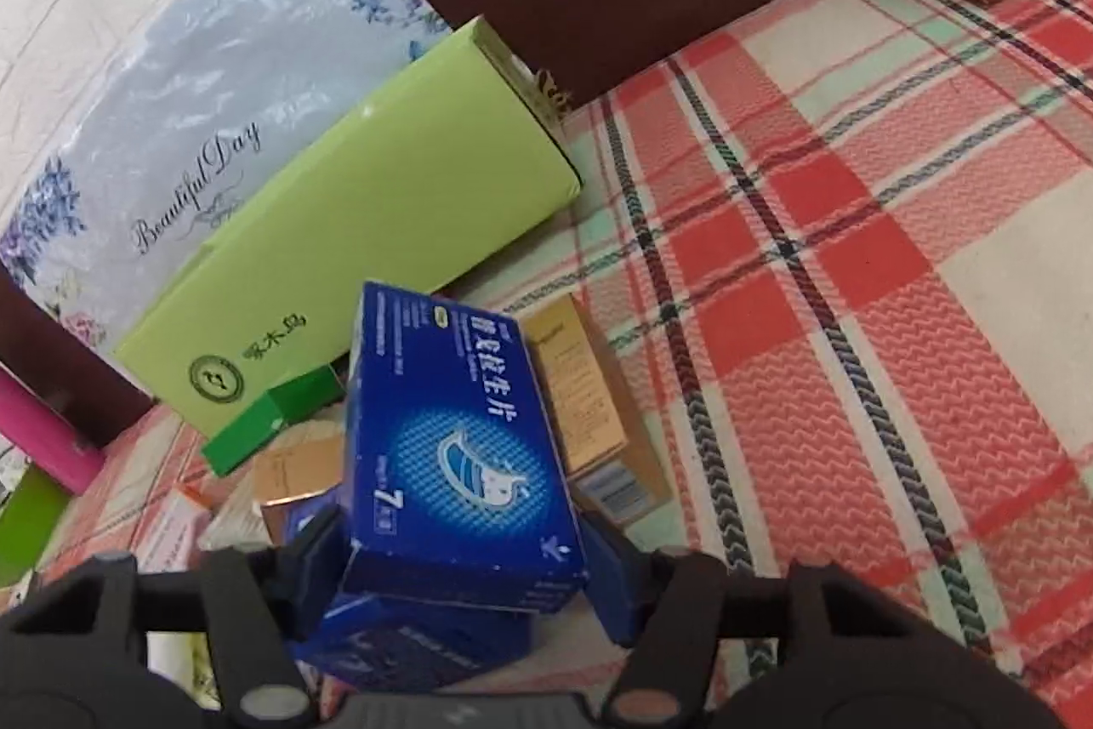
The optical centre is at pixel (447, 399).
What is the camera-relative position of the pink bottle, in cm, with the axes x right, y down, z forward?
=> (-51.7, 4.3, 59.0)
